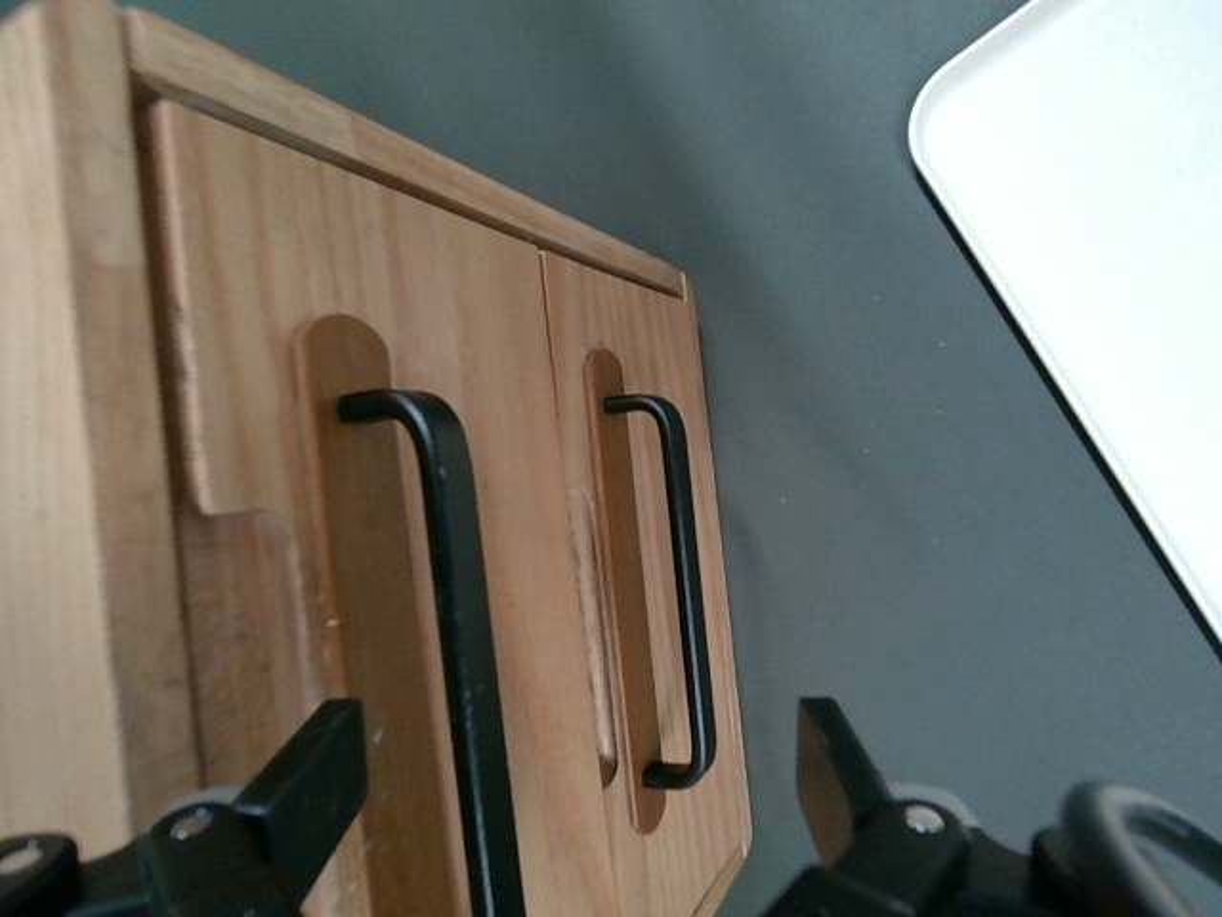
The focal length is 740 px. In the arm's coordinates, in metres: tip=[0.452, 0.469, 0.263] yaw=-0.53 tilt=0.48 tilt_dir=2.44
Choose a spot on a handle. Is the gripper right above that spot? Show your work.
Handle: pixel (663, 774)
Where the gripper would land: (842, 528)
Offset right in the picture ≈ -0.049 m
Offset up in the picture ≈ -0.092 m
Picture right, in the arm's axes = (cos(yaw), sin(yaw)) = (cos(-0.53), sin(-0.53)) = (0.863, -0.506)
Picture up, in the arm's axes = (-sin(yaw), cos(yaw)) = (0.506, 0.863)
Move = offset right × picture right + offset up × picture up = -0.049 × (0.863, -0.506) + (-0.092) × (0.506, 0.863) = (-0.089, -0.055) m
New position = tip + move = (0.452, 0.469) + (-0.089, -0.055) = (0.363, 0.414) m
Length of the move = √((-0.089)² + (-0.055)²) = 0.105 m
Lined up (within 0.02 m)? 0.105 ≥ 0.02, so no
